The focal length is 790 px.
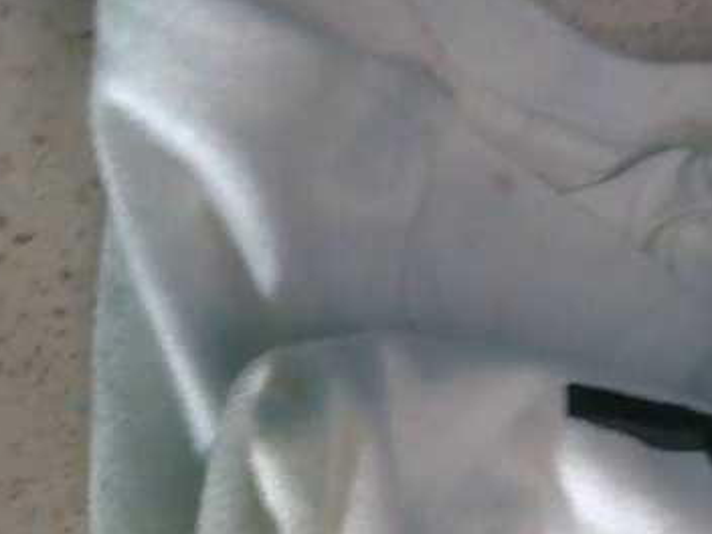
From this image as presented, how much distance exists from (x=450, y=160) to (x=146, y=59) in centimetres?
7.3

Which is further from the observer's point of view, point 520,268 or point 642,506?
point 520,268

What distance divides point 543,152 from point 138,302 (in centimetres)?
10.6

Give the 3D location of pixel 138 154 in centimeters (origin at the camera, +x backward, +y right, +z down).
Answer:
(-13.0, -3.6, -1.8)

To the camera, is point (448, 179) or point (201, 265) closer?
point (201, 265)

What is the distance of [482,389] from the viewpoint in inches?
5.24

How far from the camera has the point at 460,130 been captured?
0.177 m

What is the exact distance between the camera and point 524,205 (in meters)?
0.191

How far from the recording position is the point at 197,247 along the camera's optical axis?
5.30 inches

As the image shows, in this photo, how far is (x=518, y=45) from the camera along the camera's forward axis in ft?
0.602

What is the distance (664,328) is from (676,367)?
0.014m

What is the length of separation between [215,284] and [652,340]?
137 millimetres

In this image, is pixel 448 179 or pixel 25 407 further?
pixel 448 179

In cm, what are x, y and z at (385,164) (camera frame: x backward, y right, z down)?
(-15.8, 0.6, -2.0)

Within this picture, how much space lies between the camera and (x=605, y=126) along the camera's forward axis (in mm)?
202

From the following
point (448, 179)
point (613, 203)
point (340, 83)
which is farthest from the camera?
point (613, 203)

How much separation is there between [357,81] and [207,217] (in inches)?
1.59

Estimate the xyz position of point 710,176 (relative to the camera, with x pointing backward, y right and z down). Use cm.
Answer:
(-21.7, 9.5, -2.4)

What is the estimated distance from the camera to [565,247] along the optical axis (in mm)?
200

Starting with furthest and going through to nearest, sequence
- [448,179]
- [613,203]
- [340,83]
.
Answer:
1. [613,203]
2. [448,179]
3. [340,83]

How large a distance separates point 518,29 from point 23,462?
0.455ft

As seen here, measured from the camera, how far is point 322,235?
0.483 ft

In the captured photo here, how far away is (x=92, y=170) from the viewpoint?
5.26 inches
